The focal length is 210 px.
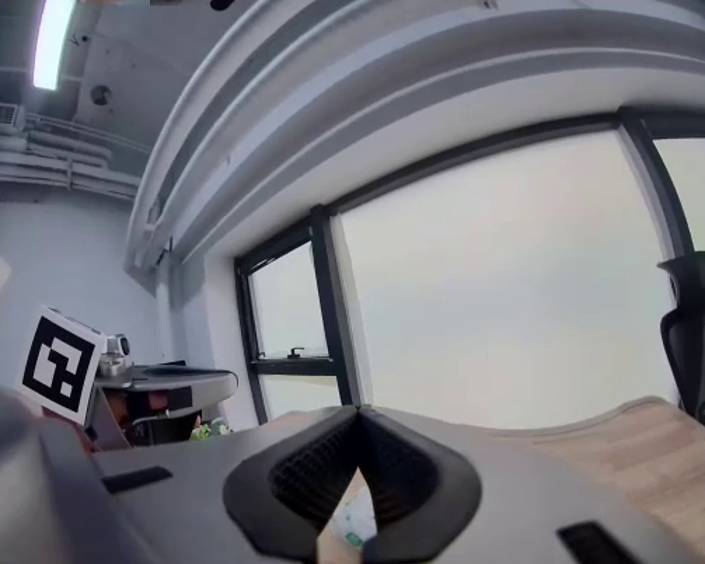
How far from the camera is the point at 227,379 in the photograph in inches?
6.93

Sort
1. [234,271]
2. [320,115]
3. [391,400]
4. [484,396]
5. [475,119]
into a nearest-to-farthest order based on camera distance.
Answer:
[475,119] < [484,396] < [320,115] < [391,400] < [234,271]

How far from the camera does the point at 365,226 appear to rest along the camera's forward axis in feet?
3.668

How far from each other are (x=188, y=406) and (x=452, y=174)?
1.127 meters

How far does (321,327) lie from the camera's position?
1.230 m

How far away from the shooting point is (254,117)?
719mm

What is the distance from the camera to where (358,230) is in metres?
1.140

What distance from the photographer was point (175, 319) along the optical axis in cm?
166.7

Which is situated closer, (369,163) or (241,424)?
(369,163)

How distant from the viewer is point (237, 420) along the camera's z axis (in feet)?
4.255

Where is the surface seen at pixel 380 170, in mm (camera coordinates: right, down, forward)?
(130, -534, 958)

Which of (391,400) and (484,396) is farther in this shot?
(391,400)

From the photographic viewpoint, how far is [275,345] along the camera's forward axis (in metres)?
1.473

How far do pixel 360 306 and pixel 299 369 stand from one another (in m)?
0.592

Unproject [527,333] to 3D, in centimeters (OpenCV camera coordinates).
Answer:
(70.0, 19.2, 68.3)

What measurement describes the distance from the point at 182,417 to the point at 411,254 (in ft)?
3.197

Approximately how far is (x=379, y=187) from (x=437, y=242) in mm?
398
